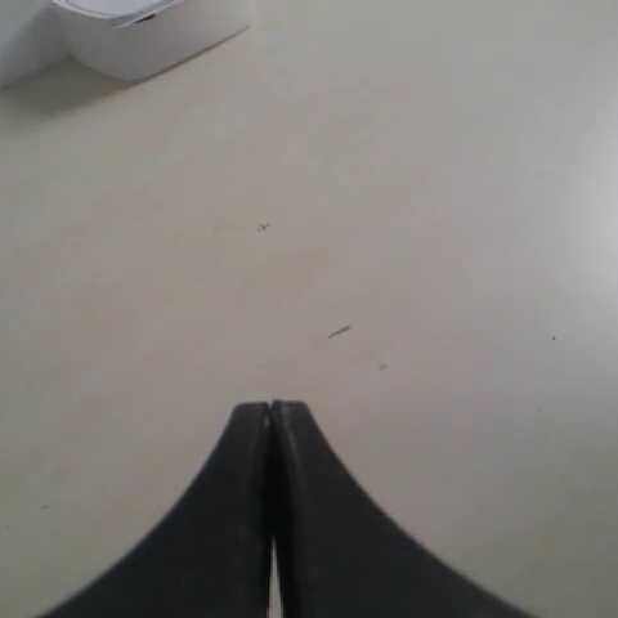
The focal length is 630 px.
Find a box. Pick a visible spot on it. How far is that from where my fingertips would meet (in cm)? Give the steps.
Where the fingertips would meet: at (272, 449), depth ≈ 12.0 cm
Box: at (151, 25), depth ≈ 57.6 cm
Ahead = object depth − fingertip depth = 57.6 − 12.0 = 45.6 cm
Right of the fingertips ≈ -10.4 cm
Down from the fingertips ≈ -26.3 cm
Straight-line distance = √(ahead² + right² + down²) = √(45.6² + (-10.4)² + (-26.3)²) = 53.7 cm
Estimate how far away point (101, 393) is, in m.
0.329
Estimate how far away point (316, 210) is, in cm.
41.6
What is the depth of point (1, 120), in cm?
58.6
